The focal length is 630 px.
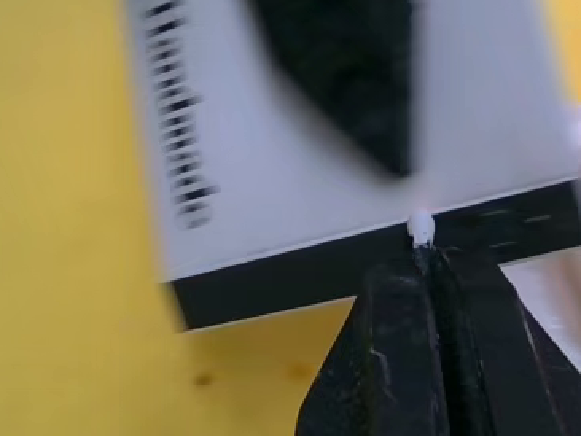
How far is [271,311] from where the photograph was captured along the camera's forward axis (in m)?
0.11

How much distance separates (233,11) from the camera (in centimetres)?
11.6

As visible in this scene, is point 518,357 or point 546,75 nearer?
point 518,357

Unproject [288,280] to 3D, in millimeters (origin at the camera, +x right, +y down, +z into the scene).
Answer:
(0, 11, 109)

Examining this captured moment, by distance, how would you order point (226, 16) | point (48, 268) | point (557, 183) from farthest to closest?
1. point (48, 268)
2. point (226, 16)
3. point (557, 183)

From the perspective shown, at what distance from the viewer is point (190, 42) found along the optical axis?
120 millimetres

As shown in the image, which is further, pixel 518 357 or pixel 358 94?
pixel 358 94

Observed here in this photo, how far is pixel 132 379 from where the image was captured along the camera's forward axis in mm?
144

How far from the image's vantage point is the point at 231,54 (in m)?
0.12

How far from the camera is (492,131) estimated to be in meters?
0.10

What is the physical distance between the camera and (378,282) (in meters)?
0.09

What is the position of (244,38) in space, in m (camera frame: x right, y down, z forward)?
(-0.008, -0.033, 0.114)

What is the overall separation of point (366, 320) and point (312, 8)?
0.175 ft

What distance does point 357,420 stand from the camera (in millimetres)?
62

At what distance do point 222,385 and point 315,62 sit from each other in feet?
0.26

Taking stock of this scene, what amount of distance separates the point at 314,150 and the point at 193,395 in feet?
0.22

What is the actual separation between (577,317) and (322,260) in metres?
0.10

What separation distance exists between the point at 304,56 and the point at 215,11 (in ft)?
0.08

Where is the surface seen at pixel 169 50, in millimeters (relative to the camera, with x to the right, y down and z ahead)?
(-23, -32, 122)

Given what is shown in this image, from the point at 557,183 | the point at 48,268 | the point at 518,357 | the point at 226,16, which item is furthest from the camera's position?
the point at 48,268

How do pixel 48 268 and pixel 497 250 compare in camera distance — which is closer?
pixel 497 250

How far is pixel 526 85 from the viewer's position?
0.10m
